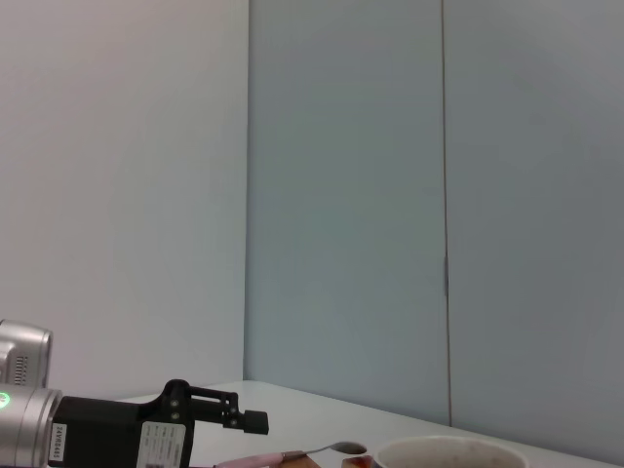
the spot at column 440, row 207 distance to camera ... 73 centimeters
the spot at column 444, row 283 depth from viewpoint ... 72 centimeters
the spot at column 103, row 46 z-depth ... 82 centimeters
